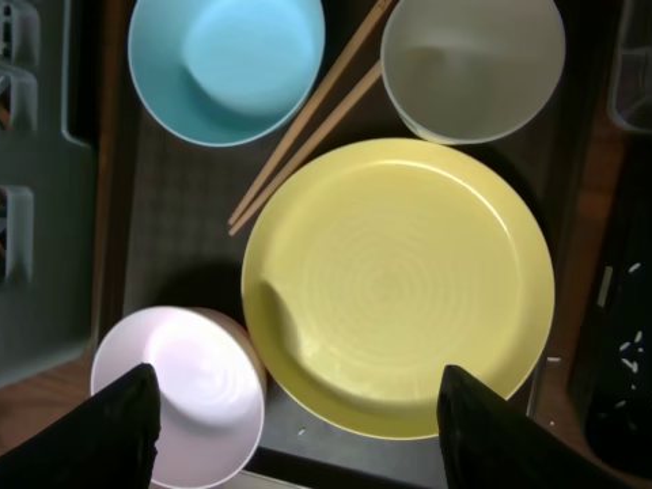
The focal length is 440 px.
How far are the spot at pixel 273,213 and the spot at pixel 361,124 from each other?
A. 15 cm
B. 8 cm
C. 2 cm
D. 4 cm
B

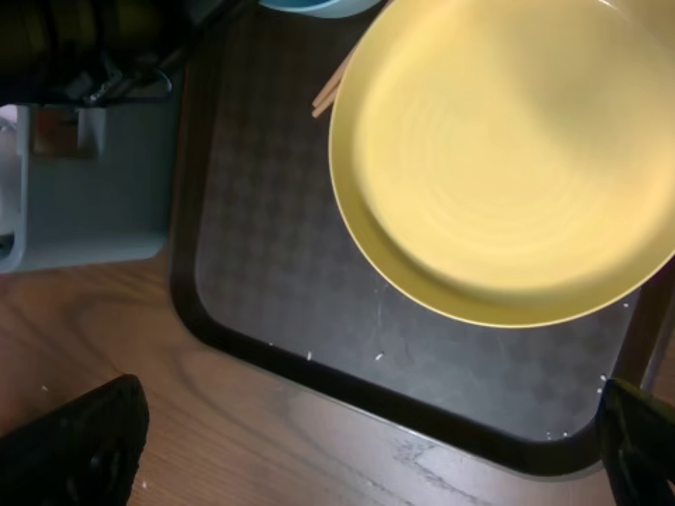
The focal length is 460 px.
How far are the spot at pixel 426,484 and the spot at pixel 585,66 from each other?
A. 26 cm
B. 13 cm
A

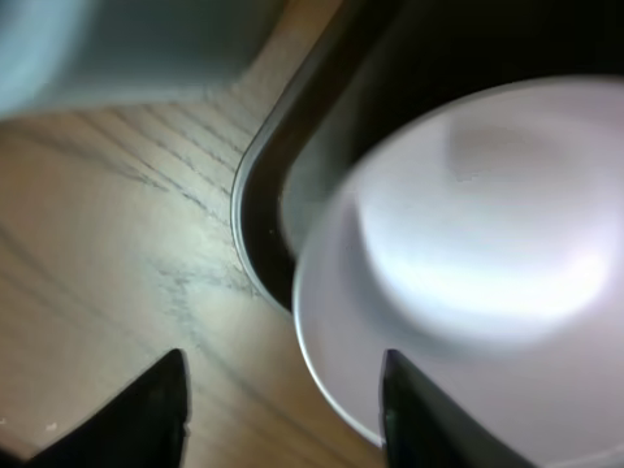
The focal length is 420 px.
How far are the spot at pixel 125,280 and the spot at pixel 394,38 from each other?
A. 14 cm
B. 22 cm
A

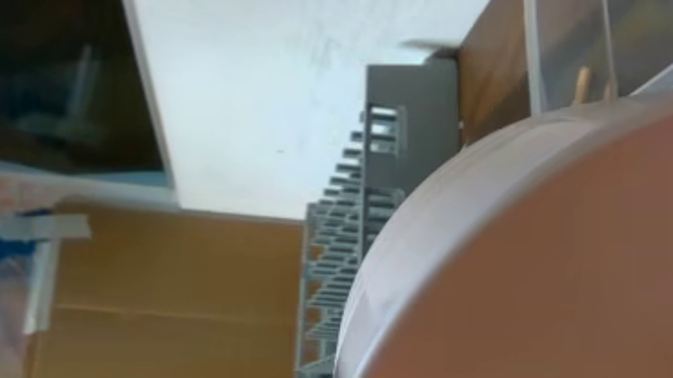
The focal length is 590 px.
How far are the spot at pixel 241,355 and the spot at pixel 275,368 from each other?
A. 3 cm
B. 7 cm
C. 5 cm
B

